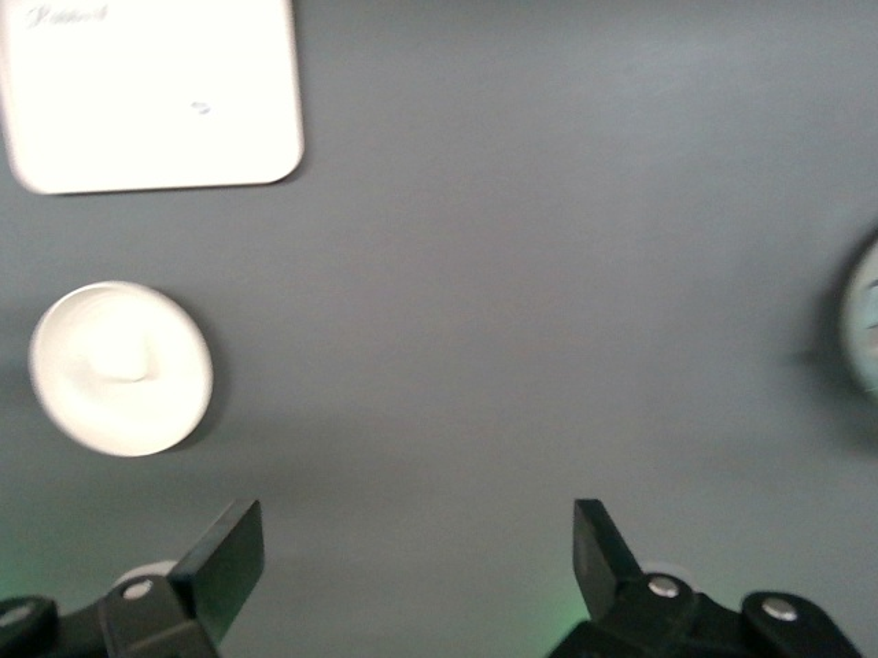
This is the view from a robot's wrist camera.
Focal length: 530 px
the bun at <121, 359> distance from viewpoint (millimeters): 598
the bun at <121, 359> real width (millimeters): 202
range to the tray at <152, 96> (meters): 0.551
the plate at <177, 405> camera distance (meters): 0.612
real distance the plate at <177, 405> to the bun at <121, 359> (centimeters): 8.0
